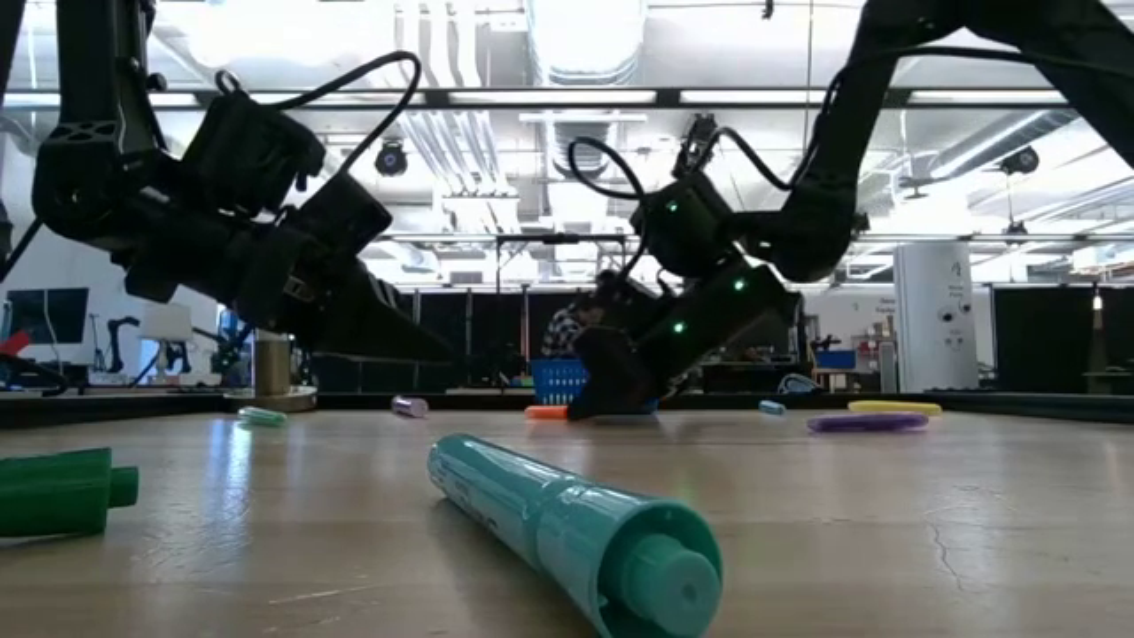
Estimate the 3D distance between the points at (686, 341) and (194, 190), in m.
0.371
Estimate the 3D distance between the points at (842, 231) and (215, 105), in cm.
45.6
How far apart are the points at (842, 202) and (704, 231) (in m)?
0.102
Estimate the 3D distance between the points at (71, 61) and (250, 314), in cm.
25.4
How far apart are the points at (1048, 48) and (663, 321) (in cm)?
34.0
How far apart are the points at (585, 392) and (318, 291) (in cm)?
24.5
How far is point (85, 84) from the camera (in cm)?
38.2
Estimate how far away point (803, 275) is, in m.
0.441
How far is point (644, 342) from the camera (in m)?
0.484
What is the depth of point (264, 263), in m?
0.298
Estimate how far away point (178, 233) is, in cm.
36.8
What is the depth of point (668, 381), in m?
0.474
